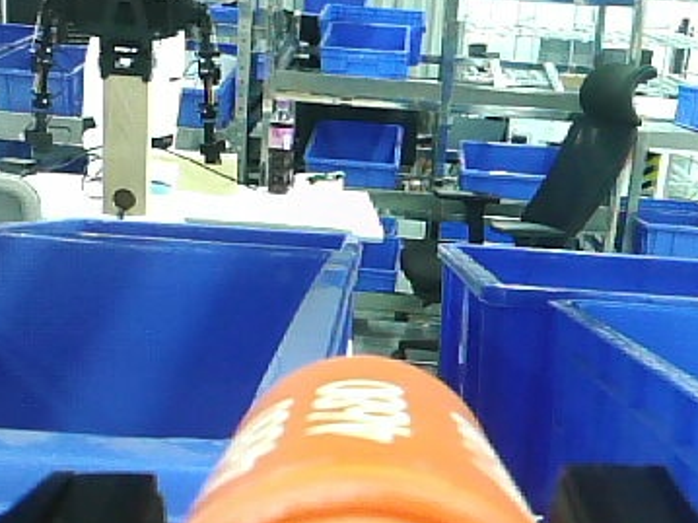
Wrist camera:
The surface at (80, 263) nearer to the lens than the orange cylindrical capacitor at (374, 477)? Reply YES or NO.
NO
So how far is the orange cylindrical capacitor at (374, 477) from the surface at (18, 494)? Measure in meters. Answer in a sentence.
The vector from the orange cylindrical capacitor at (374, 477) to the surface at (18, 494) has a length of 0.14 meters.
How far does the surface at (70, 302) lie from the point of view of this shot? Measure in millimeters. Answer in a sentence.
The surface at (70, 302) lies at roughly 646 millimeters from the camera.
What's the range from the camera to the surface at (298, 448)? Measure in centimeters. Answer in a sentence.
The surface at (298, 448) is at a depth of 10 centimeters.
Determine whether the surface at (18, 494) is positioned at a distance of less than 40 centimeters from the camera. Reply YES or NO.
YES
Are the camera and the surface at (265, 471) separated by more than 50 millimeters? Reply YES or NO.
YES
